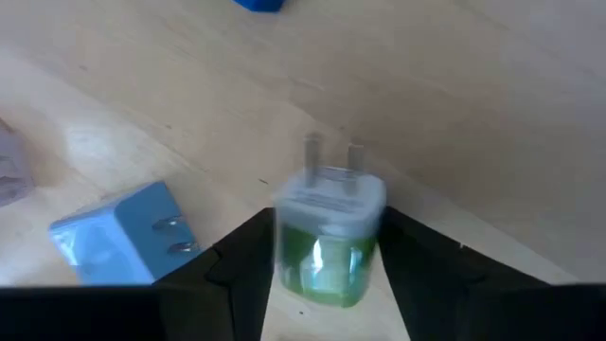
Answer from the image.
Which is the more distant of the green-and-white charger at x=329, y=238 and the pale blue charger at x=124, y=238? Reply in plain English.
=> It's the pale blue charger.
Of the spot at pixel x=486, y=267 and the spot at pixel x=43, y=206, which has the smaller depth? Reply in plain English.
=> The spot at pixel x=486, y=267, by the look of it.
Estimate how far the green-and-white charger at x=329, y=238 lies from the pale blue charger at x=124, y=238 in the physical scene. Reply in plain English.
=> ~8.2 centimetres
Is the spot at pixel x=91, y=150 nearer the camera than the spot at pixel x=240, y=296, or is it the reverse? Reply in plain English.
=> It's the spot at pixel x=240, y=296.
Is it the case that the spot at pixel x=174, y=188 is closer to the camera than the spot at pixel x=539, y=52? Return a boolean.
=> False
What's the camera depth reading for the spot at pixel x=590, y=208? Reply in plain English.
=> Roughly 8.1 centimetres.
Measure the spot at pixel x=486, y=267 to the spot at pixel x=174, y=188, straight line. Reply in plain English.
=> My estimate is 11.8 centimetres.
